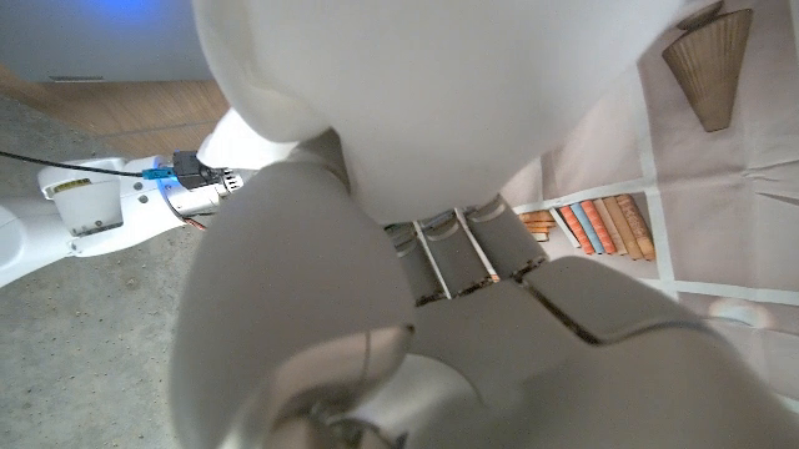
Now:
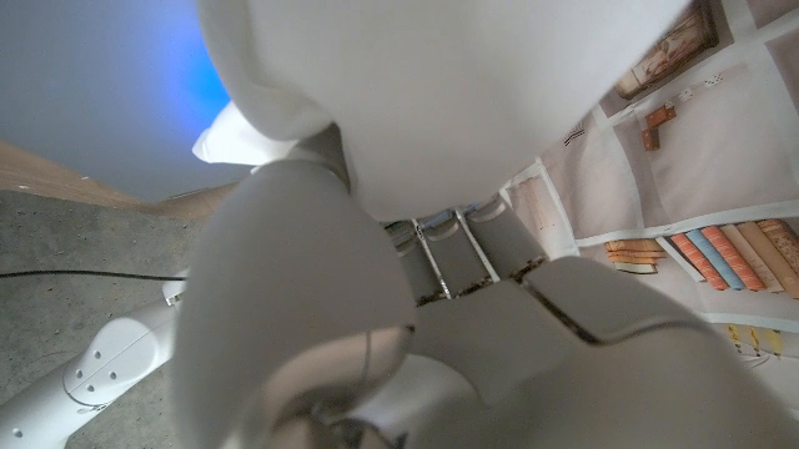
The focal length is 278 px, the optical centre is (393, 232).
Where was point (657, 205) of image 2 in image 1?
[553, 180]
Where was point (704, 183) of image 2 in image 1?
[585, 162]
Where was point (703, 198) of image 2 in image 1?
[584, 175]
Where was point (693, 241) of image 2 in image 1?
[575, 212]
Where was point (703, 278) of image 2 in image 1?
[579, 245]
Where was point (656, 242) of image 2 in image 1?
[549, 213]
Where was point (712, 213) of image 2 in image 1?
[589, 189]
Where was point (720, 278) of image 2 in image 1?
[590, 244]
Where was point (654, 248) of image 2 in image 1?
[548, 219]
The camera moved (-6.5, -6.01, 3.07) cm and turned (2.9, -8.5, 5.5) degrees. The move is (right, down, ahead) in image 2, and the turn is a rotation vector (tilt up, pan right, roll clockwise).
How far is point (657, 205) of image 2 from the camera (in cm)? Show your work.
In image 1: (553, 180)
Lens distortion: small
Corrected for the turn = (553, 180) rotated by (-2.9, 8.5, -5.5) degrees = (605, 171)
Shift in x = 605 - 657 = -52 px
Pixels from centre = 605 - 393 = 212 px
Depth = (focal length * move right - pixels from centre * move ahead) / shift = (278 * (-6.5) - 212 * 3.07) / (-52) = (-1807 - 650.84) / (-52) = -2457.84 / (-52) = 47.3 cm
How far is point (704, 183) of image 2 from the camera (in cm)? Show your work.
In image 1: (585, 162)
Lens distortion: small
Corrected for the turn = (585, 162) rotated by (-2.9, 8.5, -5.5) degrees = (642, 147)
Shift in x = 642 - 704 = -62 px
Pixels from centre = 642 - 393 = 249 px
Depth = (focal length * move right - pixels from centre * move ahead) / shift = (278 * (-6.5) - 249 * 3.07) / (-62) = (-1807 - 764.43) / (-62) = -2571.43 / (-62) = 41.5 cm
